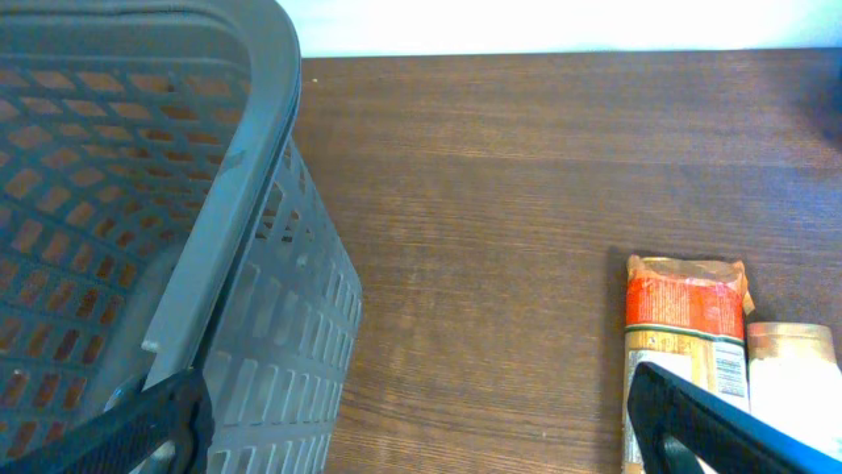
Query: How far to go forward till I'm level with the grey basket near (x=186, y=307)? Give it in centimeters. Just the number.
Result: 3.0
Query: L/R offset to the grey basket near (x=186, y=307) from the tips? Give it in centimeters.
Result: left: 6.7
